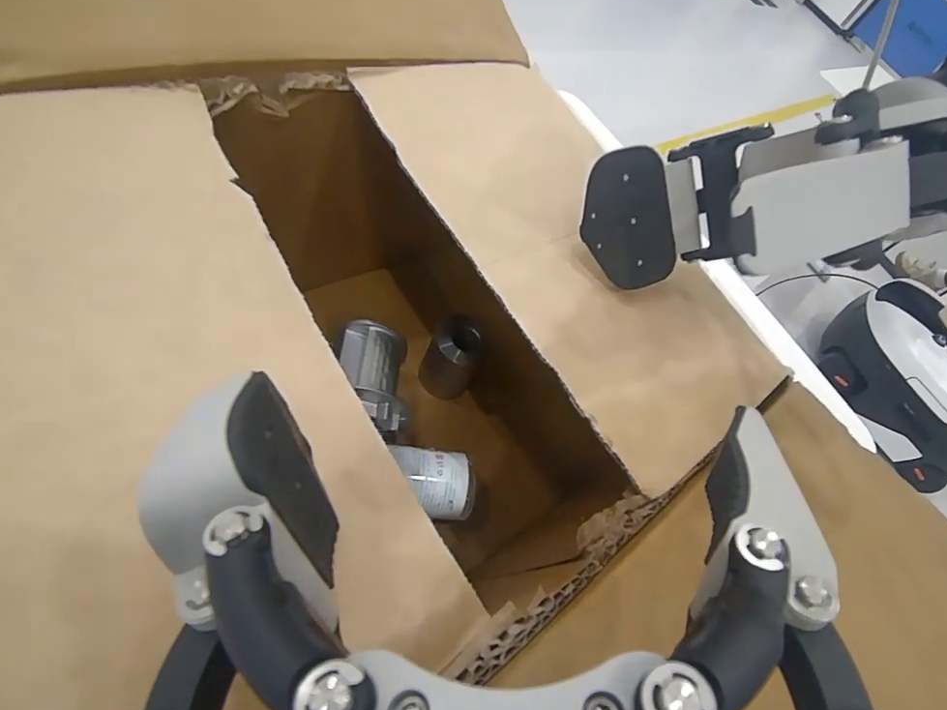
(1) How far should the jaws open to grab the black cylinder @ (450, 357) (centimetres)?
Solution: About 3.3 centimetres
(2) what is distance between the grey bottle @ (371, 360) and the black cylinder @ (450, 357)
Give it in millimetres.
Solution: About 47 millimetres
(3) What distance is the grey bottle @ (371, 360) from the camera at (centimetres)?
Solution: About 27.2 centimetres
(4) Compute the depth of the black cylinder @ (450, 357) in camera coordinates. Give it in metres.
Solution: About 0.286 metres
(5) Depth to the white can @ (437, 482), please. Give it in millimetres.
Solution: About 252 millimetres
